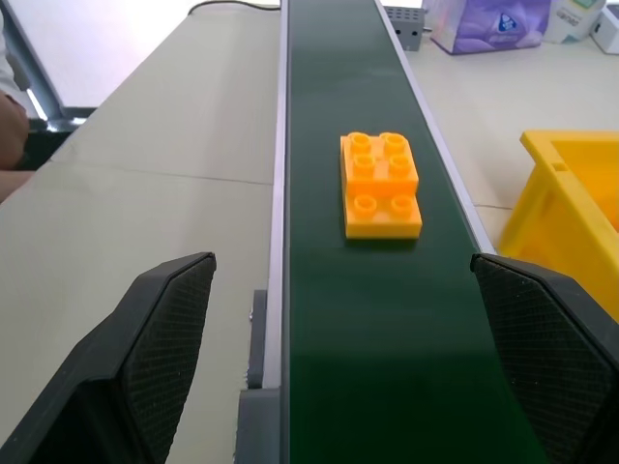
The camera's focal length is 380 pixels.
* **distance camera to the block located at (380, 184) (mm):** 157
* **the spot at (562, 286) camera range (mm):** 71
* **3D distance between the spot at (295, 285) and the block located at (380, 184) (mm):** 55
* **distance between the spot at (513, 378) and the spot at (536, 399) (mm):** 9
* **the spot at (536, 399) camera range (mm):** 74
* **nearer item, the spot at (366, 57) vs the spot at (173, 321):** spot at (173, 321)
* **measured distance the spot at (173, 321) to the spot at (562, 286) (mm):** 74
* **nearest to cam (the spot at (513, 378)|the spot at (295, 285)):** spot at (513, 378)
